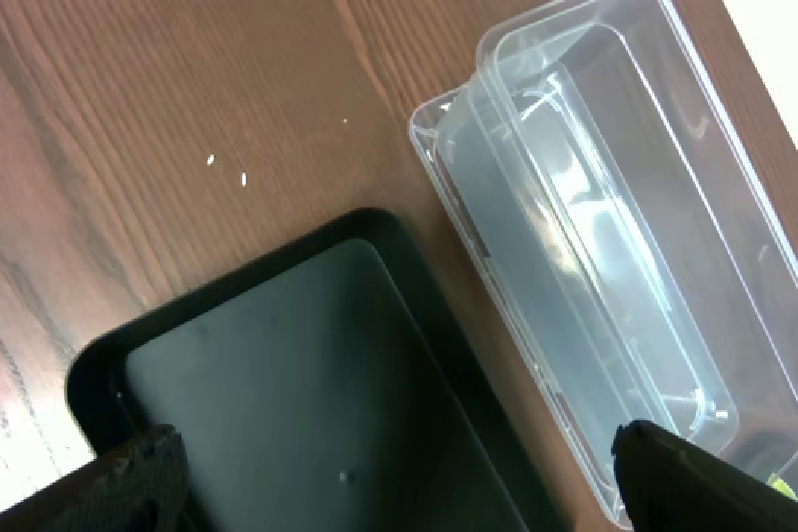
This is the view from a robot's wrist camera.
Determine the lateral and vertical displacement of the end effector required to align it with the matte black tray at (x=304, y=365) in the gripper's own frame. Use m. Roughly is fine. Left 0.05 metres, down 0.10 metres.
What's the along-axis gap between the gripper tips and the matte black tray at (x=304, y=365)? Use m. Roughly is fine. About 0.17 metres.
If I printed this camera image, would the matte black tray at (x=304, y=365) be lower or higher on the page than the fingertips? Higher.
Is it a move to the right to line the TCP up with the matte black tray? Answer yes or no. No.
